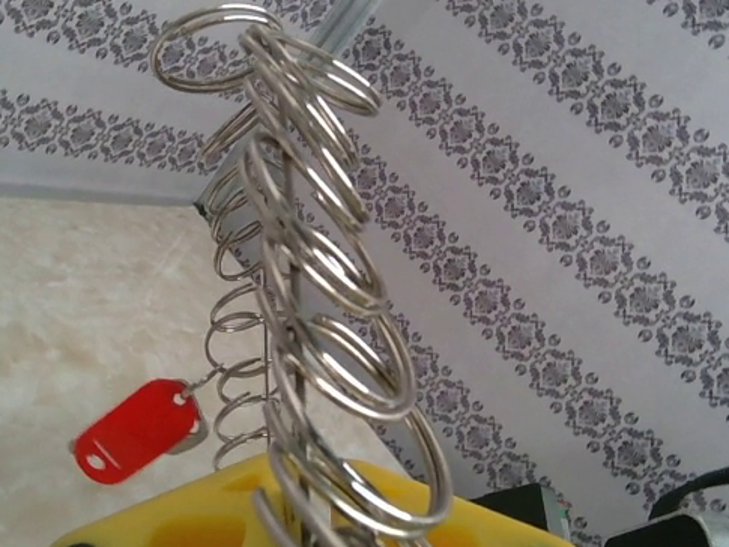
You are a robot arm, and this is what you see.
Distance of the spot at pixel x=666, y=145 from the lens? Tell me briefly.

The spot at pixel x=666, y=145 is at a depth of 26.7 in.

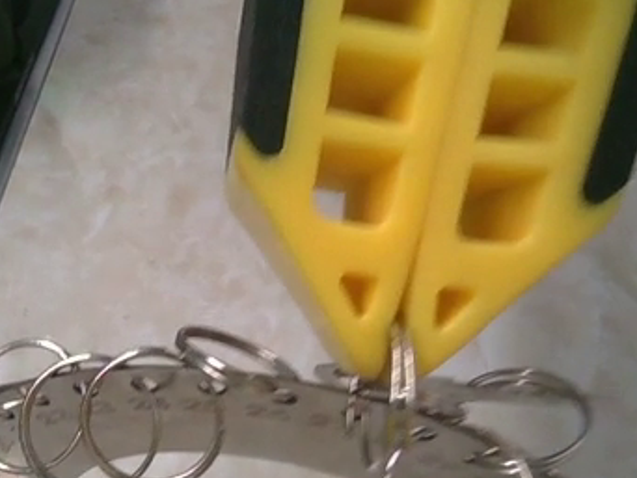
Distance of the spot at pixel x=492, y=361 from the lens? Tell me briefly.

The spot at pixel x=492, y=361 is at a depth of 15.3 in.

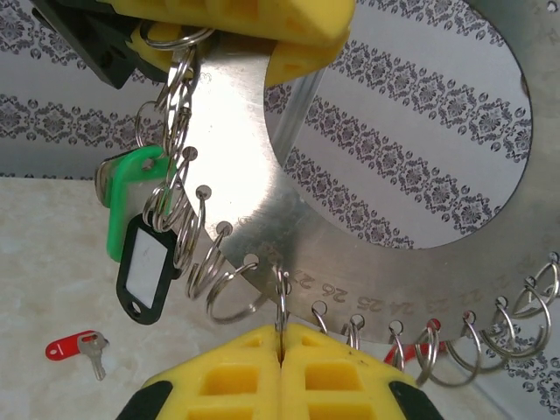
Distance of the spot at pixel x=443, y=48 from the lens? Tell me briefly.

The spot at pixel x=443, y=48 is at a depth of 23.1 in.

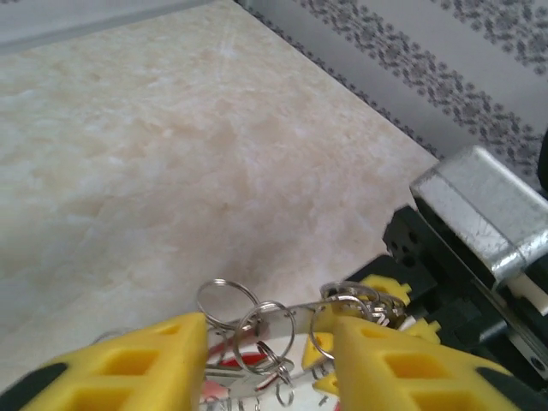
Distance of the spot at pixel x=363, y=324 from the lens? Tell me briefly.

The spot at pixel x=363, y=324 is at a depth of 3.3 in.

